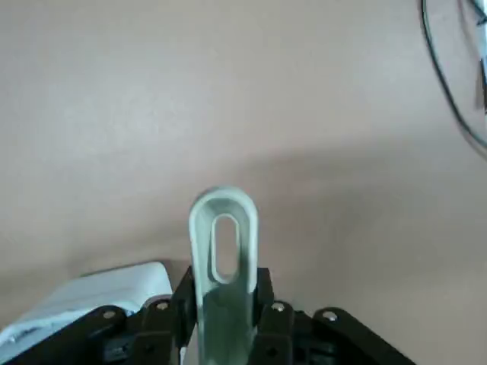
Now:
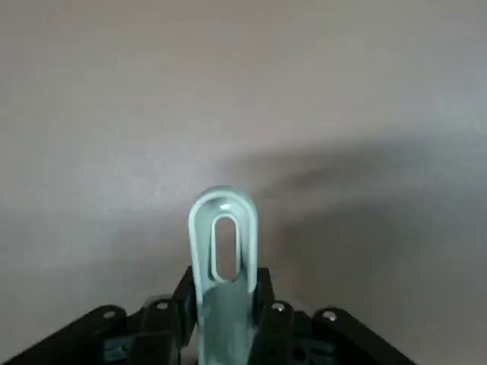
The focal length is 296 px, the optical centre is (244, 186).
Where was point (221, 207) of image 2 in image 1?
moved
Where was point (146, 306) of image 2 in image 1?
on the gripper
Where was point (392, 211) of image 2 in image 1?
out of view
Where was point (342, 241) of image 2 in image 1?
out of view
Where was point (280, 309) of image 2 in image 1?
on the gripper
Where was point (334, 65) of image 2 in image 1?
out of view
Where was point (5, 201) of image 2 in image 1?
out of view
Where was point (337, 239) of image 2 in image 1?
out of view
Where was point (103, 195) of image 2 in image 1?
out of view
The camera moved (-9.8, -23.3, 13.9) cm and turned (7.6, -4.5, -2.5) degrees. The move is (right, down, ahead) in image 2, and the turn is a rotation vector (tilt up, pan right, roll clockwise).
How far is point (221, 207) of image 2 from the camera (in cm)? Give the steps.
In image 1: it moved, so can't triangulate
Depth ≈ 13.6 cm
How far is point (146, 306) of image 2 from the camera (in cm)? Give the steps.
In image 1: it moves with the camera, so can't triangulate
Depth ≈ 10.9 cm
